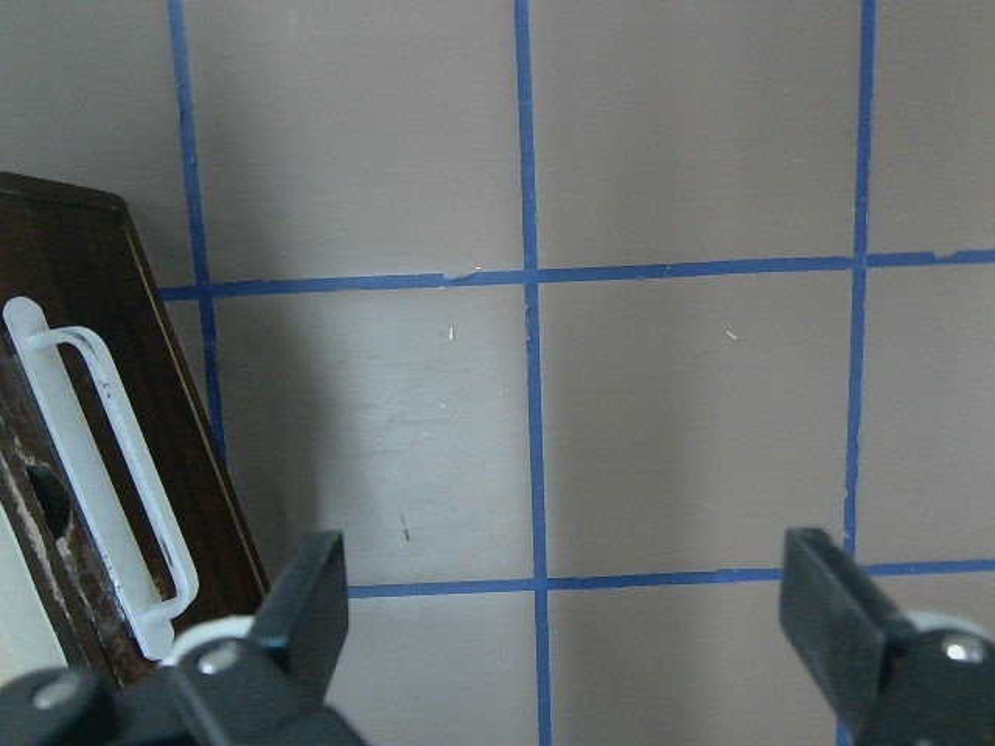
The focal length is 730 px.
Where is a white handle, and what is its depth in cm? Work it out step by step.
Location: (36, 342)
Edge pixels: (53, 329), (171, 617)
Span in the image = sqrt((171 - 53)^2 + (617 - 329)^2) = 311 px
True span: about 16.1 cm
Distance = focal length * true span / span in the image = 730 * 16.1 / 311 = 37.8 cm
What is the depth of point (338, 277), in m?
0.526
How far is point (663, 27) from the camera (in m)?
0.501
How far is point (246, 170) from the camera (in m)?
0.514
